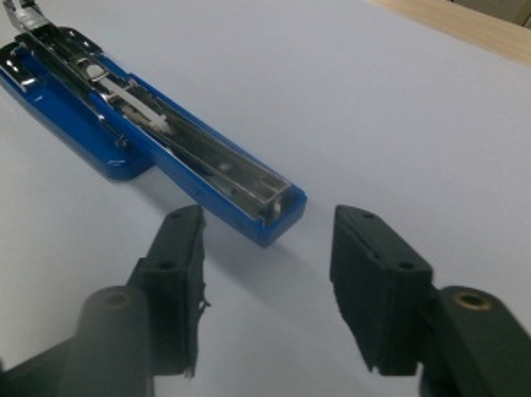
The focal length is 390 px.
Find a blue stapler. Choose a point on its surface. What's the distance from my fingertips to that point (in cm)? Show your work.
Where the fingertips would meet: pixel (264, 233), depth ≈ 11.2 cm
Blue stapler: pixel (117, 119), depth ≈ 17.3 cm
Forward = object depth − fingertip depth = 17.3 − 11.2 = 6.1 cm
Right of the fingertips ≈ -6.2 cm
Down from the fingertips ≈ -4.8 cm
Distance = √(forward² + right² + down²) = √(6.1² + (-6.2)² + (-4.8)²) = 9.9 cm
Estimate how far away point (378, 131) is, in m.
0.213
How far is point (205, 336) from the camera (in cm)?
14.3
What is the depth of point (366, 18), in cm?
29.0
